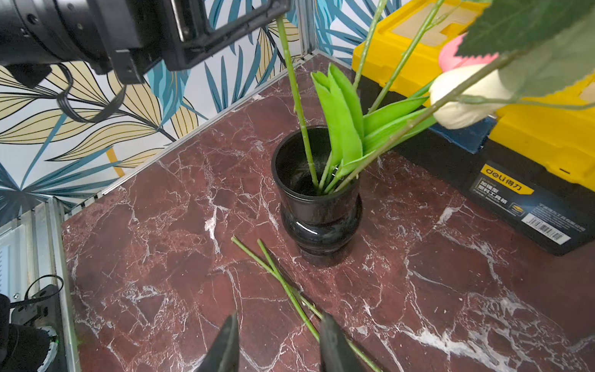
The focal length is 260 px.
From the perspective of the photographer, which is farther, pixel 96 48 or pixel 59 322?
pixel 59 322

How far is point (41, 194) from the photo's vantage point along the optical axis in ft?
1.709

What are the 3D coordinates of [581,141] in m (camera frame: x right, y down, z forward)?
(0.260, -0.039, 0.258)

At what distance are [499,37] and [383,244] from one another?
1.115 feet

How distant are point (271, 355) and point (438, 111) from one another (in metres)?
0.324

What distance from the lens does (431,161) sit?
16.55 inches

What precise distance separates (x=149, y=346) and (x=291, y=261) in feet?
0.761

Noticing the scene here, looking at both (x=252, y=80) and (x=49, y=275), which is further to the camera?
(x=252, y=80)

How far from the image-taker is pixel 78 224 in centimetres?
49.0

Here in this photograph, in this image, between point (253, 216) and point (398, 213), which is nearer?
point (398, 213)

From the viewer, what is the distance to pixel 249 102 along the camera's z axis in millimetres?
618

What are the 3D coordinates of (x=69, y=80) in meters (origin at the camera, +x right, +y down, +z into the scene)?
(-0.403, -0.174, 0.418)

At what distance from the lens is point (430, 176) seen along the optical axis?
0.447 metres

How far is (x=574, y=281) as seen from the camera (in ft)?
1.133

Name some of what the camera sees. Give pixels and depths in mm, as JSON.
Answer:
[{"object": "black vase", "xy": [317, 208], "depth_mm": 256}]

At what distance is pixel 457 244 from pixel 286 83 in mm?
477

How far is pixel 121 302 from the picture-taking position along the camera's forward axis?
396mm

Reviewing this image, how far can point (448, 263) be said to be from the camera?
373mm
